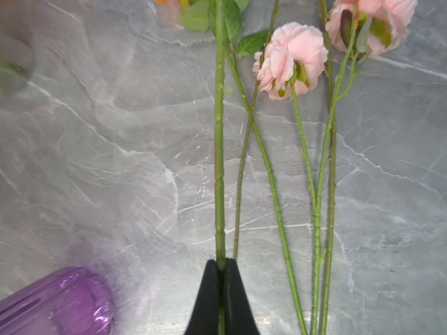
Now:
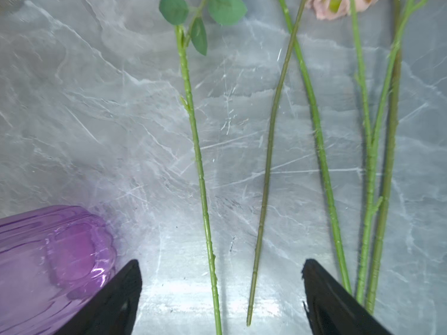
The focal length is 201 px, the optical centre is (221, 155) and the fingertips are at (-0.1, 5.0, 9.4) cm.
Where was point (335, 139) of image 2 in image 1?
[289, 200]
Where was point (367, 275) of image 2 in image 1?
[319, 314]
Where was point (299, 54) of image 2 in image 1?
[256, 130]
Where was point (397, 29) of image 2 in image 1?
[330, 111]
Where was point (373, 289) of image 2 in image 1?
[324, 326]
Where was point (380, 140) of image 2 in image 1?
[323, 200]
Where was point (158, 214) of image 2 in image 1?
[148, 268]
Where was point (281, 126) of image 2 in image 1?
[245, 189]
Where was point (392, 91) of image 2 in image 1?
[330, 159]
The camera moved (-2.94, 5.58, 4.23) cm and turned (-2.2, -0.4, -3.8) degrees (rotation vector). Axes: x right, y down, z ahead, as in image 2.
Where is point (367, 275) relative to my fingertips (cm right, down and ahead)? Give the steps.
Same point in image 1: (319, 314)
Lens distortion: small
Without the rotation = (319, 314) rotated by (2.2, 0.4, 3.8) degrees = (308, 308)
Parallax in x = 308 − 367 = -59 px
Pixels from centre = 308 − 221 = 87 px
Depth = (focal length × move right − pixels from centre × move ahead) / parallax = (201 × (-2.94) − 87 × 4.23) / (-59) = (-590.94 − 368.01) / (-59) = -958.95 / (-59) = 16.3 cm
Right of the camera ≈ 11.9 cm
Down from the camera ≈ 9.2 cm
Offset = (right, down, depth) − fingertips = (11.9, 9.2, 16.3) − (-0.1, 5.0, 9.4) = (12.0, 4.2, 6.9) cm
Is that point where the fingertips would close? no
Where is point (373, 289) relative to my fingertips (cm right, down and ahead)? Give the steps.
Same point in image 1: (324, 326)
Lens distortion: small
Without the rotation = (324, 326) rotated by (2.2, 0.4, 3.8) degrees = (311, 320)
Parallax in x = 311 − 373 = -62 px
Pixels from centre = 311 − 221 = 90 px
Depth = (focal length × move right − pixels from centre × move ahead) / parallax = (201 × (-2.94) − 90 × 4.23) / (-62) = (-590.94 − 380.7) / (-62) = -971.64 / (-62) = 15.7 cm
Right of the camera ≈ 11.9 cm
Down from the camera ≈ 9.9 cm
Offset = (right, down, depth) − fingertips = (11.9, 9.9, 15.7) − (-0.1, 5.0, 9.4) = (12.0, 4.9, 6.3) cm
Is that point where the fingertips would close? no
